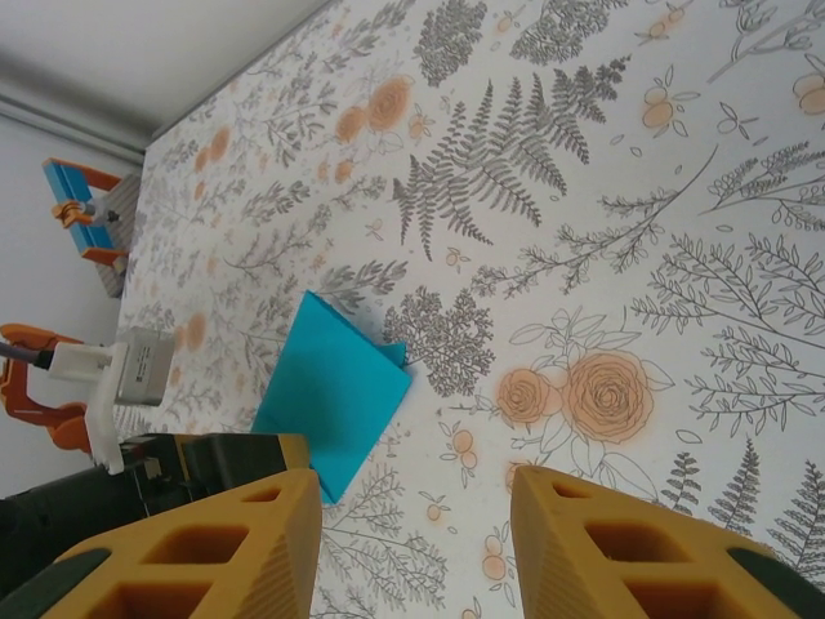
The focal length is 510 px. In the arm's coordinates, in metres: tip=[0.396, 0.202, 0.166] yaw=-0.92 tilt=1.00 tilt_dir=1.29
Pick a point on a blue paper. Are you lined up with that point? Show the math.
Blue paper: at (339, 386)
Where the gripper would land if it went straight down: (674, 471)
Offset right in the image ≈ -0.188 m
Offset up in the image ≈ 0.050 m
Image right, in the arm's axes = (cos(yaw), sin(yaw)) = (cos(-0.92), sin(-0.92)) = (0.606, -0.796)
Image up, in the arm's axes = (-sin(yaw), cos(yaw)) = (0.796, 0.606)
Move = offset right × image right + offset up × image up = -0.188 × (0.606, -0.796) + 0.050 × (0.796, 0.606) = (-0.074, 0.180) m
New position = tip + move = (0.396, 0.202) + (-0.074, 0.180) = (0.322, 0.382) m
Length of the move = √((-0.074)² + 0.180²) = 0.195 m
Lined up (within 0.02 m)? 0.195 ≥ 0.02, so no
